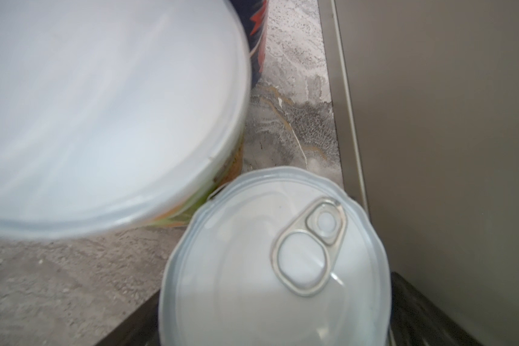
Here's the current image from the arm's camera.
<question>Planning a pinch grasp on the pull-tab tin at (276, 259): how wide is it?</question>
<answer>~1.9 centimetres</answer>
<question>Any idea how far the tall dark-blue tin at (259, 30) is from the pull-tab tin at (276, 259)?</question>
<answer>~10.1 centimetres</answer>
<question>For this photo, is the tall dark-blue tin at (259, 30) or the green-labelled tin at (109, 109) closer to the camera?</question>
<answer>the green-labelled tin</answer>
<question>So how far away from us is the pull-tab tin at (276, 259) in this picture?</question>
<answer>~6.5 centimetres</answer>
